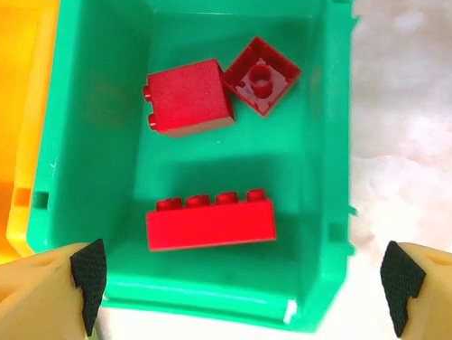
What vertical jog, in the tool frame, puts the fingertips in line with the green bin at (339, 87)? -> 28 millimetres up.
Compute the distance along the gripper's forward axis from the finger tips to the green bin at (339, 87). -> Approximately 58 millimetres.
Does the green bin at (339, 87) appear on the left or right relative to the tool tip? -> Right.
